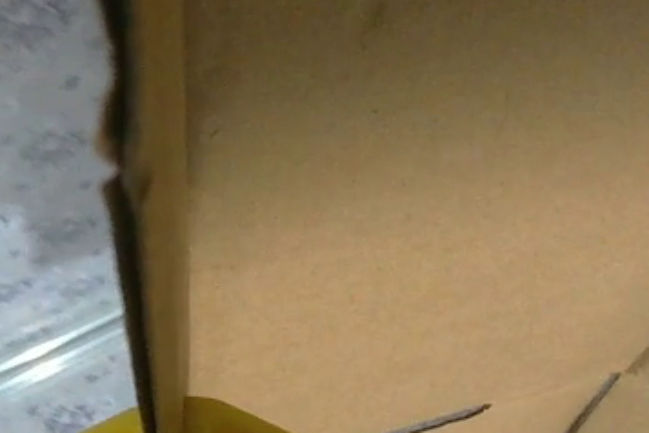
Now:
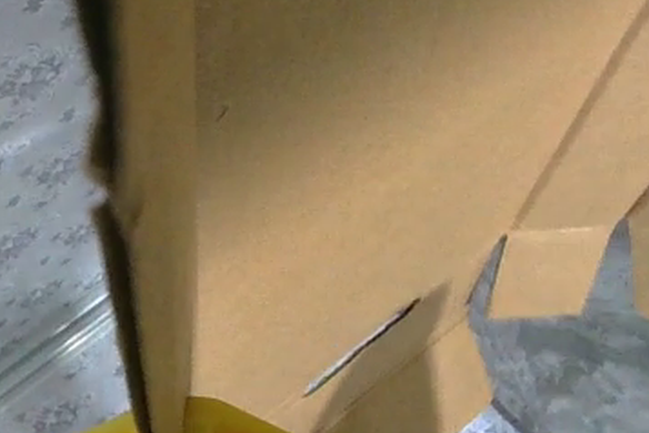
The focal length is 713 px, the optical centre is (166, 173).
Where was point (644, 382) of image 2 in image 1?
out of view
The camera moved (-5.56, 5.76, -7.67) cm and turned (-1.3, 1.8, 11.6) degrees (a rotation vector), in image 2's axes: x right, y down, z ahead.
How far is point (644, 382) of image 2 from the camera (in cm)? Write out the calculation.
In image 1: out of view, so can't triangulate
Depth ≈ 49.7 cm
